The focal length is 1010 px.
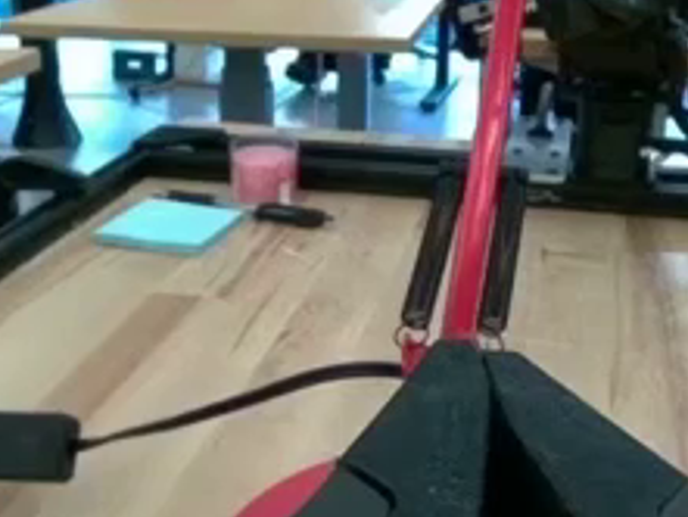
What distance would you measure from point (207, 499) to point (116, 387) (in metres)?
0.118

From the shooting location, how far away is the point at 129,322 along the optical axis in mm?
633

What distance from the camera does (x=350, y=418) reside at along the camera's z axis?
0.534 meters

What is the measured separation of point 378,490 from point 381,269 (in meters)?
0.643

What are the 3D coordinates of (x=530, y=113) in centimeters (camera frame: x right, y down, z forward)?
(15.2, -11.8, 81.1)

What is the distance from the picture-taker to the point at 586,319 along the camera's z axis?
0.643 meters

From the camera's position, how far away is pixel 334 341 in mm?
615

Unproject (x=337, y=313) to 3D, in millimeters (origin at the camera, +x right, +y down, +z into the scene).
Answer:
(-3, 34, 651)

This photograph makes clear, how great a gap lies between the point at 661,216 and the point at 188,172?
15.93 inches

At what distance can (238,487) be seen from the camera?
480 millimetres

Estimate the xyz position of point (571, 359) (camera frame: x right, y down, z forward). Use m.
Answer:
(0.135, 0.060, 0.595)

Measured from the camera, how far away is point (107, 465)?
1.619 ft

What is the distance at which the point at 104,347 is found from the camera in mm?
603

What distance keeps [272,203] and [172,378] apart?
26.4cm

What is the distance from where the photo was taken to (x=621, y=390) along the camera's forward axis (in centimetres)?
56.2

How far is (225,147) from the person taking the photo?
0.906 metres
